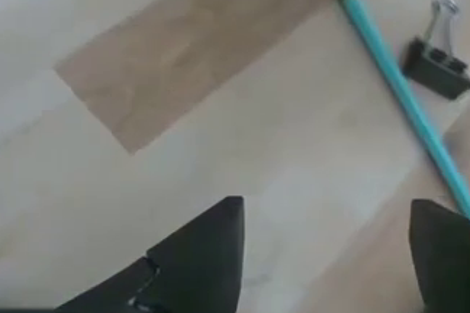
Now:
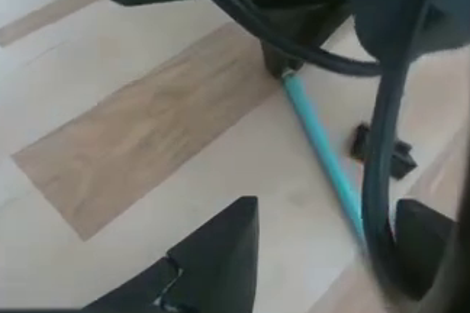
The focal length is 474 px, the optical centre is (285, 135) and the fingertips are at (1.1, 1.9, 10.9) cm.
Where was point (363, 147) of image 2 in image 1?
[418, 63]
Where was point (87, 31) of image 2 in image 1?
out of view
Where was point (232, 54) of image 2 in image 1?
out of view
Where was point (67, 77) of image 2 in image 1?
out of view
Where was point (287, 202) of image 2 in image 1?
[338, 121]
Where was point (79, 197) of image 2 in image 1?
[123, 111]
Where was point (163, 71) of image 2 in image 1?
out of view
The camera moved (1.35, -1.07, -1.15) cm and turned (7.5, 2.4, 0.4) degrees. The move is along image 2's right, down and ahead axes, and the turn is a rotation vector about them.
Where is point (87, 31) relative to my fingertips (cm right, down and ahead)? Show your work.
Same point in image 1: out of view, so can't triangulate
Depth ≈ 22.2 cm
Right of the camera = (x - centre x) * depth / focal length = (87 - 285) * 22.2 / 474 = -9.3 cm
Down from the camera = (y - centre y) * depth / focal length = (31 - 135) * 22.2 / 474 = -4.9 cm
From the fingertips = (right, down, depth) - fingertips = (-9.3, -4.9, 22.2) - (1.1, 1.9, 10.9) = (-10.4, -6.8, 11.3) cm
Between the fingers? no
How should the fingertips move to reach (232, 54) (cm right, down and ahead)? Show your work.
Same point in image 1: out of view, so can't triangulate
Depth ≈ 24.8 cm
Right of the camera = (x - centre x) * depth / focal length = (232 - 285) * 24.8 / 474 = -2.8 cm
Down from the camera = (y - centre y) * depth / focal length = (54 - 135) * 24.8 / 474 = -4.2 cm
From the fingertips = (right, down, depth) - fingertips = (-2.8, -4.2, 24.8) - (1.1, 1.9, 10.9) = (-3.9, -6.1, 13.9) cm
Between the fingers? no
